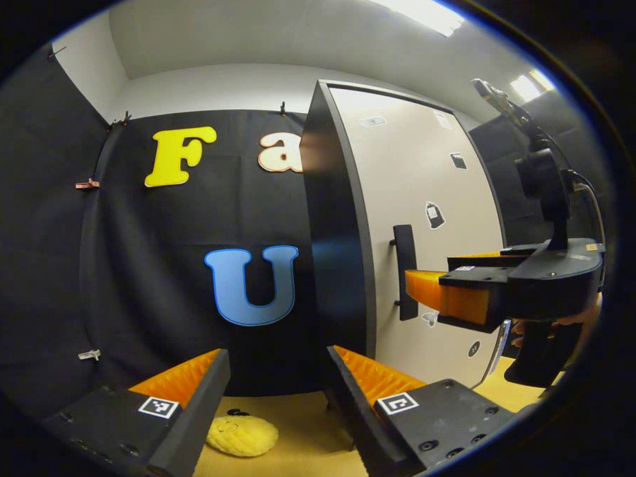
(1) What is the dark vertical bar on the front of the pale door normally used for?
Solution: It is normally used as a handle for pulling the door open.
(2) whats closer to the camera the handle located at (404, 263) or the spot at pixel (272, 127)
Solution: That's the handle located at (404, 263).
(3) What's the depth of the spot at pixel (369, 301) in this frame? Roughly is fine.
Solution: Close to 317 mm.
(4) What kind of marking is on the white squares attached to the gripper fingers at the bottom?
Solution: Black-and-white square marker codes
(5) Estimate the distance between the camera and the spot at pixel (168, 263). Roughly is fine.
Solution: I'd say 644 mm.
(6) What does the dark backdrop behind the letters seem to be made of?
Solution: It seems to be made of black fabric.
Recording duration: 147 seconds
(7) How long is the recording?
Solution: 147 seconds
